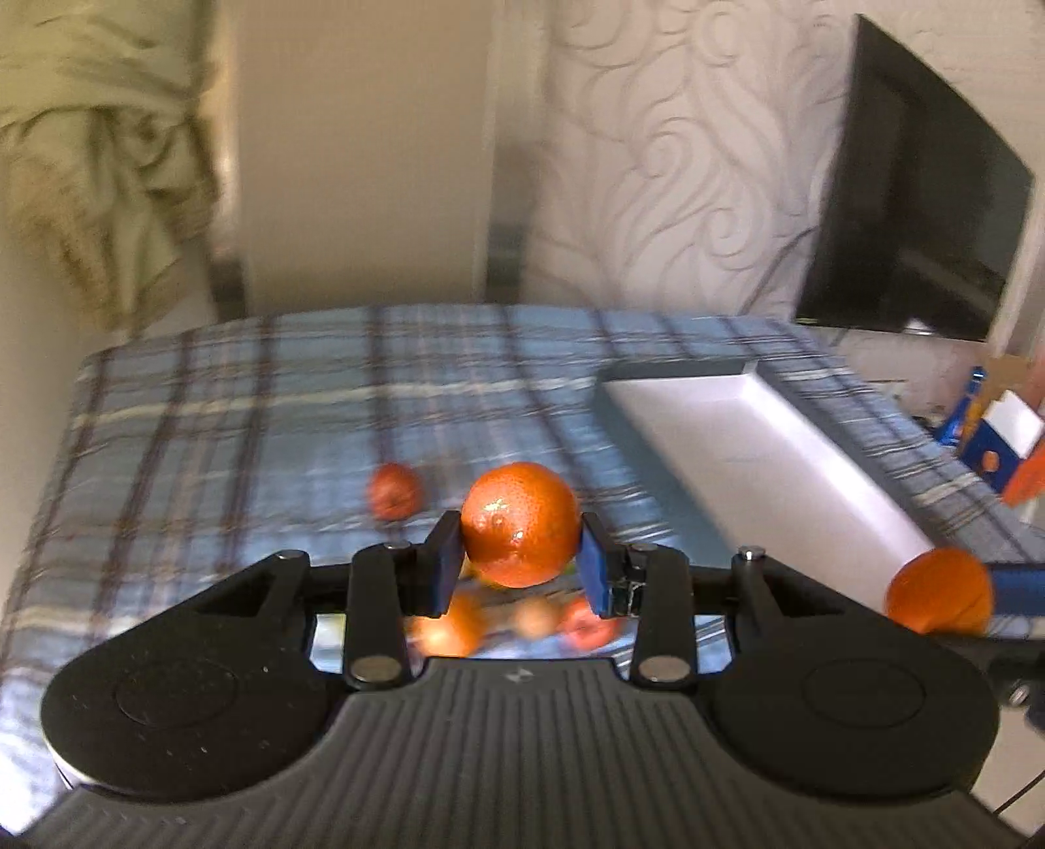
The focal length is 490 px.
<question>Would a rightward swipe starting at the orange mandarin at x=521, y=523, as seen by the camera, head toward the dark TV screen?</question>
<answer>Yes.</answer>
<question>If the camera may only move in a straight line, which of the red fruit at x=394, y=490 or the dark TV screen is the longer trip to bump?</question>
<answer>The dark TV screen.</answer>
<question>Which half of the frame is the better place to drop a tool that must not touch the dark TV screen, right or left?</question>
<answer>Left.</answer>
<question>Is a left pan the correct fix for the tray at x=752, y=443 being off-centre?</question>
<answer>No.</answer>
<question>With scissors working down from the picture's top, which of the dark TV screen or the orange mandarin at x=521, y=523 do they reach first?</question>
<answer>The dark TV screen.</answer>
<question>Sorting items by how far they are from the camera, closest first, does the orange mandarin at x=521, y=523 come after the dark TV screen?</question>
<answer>No.</answer>
